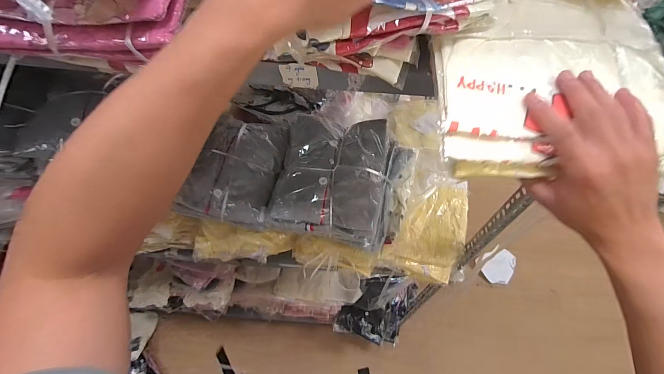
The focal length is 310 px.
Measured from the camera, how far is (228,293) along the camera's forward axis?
1214 millimetres

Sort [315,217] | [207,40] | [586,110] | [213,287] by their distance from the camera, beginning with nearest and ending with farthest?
[207,40], [586,110], [315,217], [213,287]

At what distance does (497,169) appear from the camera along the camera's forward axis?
298mm

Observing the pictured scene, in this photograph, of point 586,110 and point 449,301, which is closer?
point 586,110

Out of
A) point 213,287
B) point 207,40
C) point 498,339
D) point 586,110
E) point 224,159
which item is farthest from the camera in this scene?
point 498,339

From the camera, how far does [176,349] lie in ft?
5.016

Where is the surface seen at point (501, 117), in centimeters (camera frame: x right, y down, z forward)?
(15.9, -6.5, 28.6)

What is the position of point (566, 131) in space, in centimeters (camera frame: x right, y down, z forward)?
(20.2, -4.8, 26.4)

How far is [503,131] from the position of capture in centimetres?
28.5

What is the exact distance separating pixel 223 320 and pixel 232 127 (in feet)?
4.083

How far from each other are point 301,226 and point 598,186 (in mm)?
494

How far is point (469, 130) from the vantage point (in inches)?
11.05

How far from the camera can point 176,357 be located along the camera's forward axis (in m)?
1.524

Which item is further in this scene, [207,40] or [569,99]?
[569,99]

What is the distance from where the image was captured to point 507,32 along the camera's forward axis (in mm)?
319

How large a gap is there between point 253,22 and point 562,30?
32.2 centimetres

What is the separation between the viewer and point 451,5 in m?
0.286

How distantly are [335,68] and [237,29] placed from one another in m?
0.164

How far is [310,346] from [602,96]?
1.675 metres

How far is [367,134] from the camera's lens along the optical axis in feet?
2.310

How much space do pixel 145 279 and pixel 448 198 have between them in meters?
1.329

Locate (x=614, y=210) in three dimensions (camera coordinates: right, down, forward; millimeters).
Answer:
(245, 20, 265)

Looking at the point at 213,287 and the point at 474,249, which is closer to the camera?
the point at 474,249
